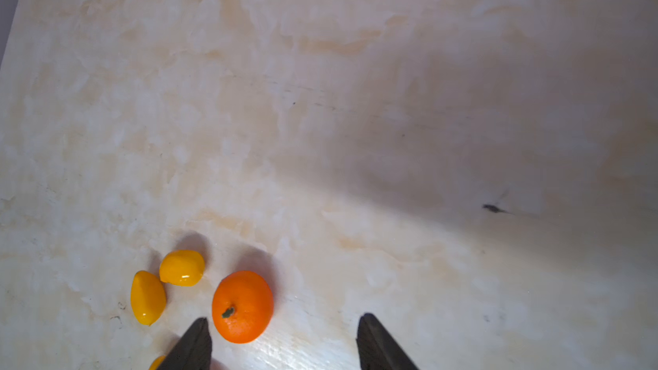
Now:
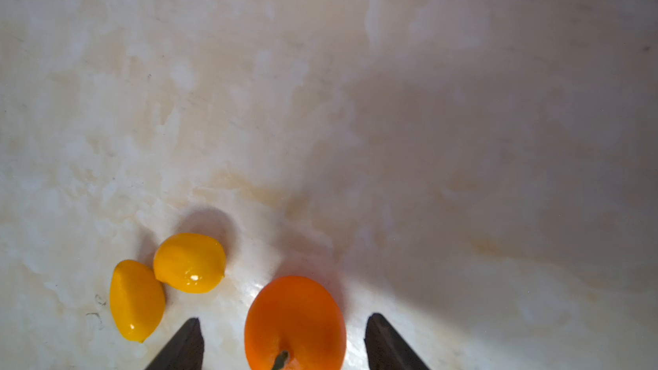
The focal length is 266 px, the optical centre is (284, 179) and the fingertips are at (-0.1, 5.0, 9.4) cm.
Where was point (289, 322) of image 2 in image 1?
[236, 292]
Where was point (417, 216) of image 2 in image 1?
[311, 228]
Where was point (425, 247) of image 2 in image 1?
[316, 247]
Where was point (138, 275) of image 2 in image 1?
[149, 279]
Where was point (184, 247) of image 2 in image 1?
[180, 256]
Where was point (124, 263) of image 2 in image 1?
[140, 272]
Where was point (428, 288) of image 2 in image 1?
[320, 272]
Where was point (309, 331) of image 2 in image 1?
[248, 297]
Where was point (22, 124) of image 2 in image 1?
[77, 186]
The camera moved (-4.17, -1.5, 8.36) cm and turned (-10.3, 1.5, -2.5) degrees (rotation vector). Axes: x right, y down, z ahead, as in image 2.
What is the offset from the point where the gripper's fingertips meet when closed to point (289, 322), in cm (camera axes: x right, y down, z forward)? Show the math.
Same point in image 1: (236, 292)
Lens distortion: small
With the camera's turn undone = (236, 292) rotated by (10.3, -1.5, 2.5) degrees = (228, 237)
Disparity in y = 237 - 322 = -85 px
Pixels from centre = 237 - 179 = 58 px
Depth = (focal length * move down - pixels from centre * move ahead) / disparity = (266 * (-1.5) - 58 * 8.36) / (-85) = (-399 - 484.88) / (-85) = -883.88 / (-85) = 10.4 cm
Right of the camera ≈ 0.2 cm
Down from the camera ≈ 5.3 cm
From the fingertips = (right, down, depth) - fingertips = (0.2, 5.3, 10.4) - (-0.1, 5.0, 9.4) = (0.3, 0.3, 1.0) cm
Between the fingers? maybe
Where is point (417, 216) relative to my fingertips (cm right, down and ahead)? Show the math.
Same point in image 1: (311, 228)
Lens distortion: small
With the camera's turn undone = (311, 228) rotated by (10.3, -1.5, 2.5) degrees = (302, 181)
Disparity in x = 302 - 417 = -115 px
Pixels from centre = 302 - 284 = 18 px
Depth = (focal length * move right - pixels from centre * move ahead) / disparity = (266 * (-4.17) - 18 * 8.36) / (-115) = (-1109.22 - 150.48) / (-115) = -1259.7 / (-115) = 11.0 cm
Right of the camera = (x - centre x) * depth / focal length = (417 - 284) * 11.0 / 266 = 5.5 cm
Down from the camera = (y - centre y) * depth / focal length = (216 - 179) * 11.0 / 266 = 1.5 cm
From the fingertips = (right, down, depth) - fingertips = (5.5, 1.5, 11.0) - (-0.1, 5.0, 9.4) = (5.6, -3.5, 1.6) cm
Between the fingers? no
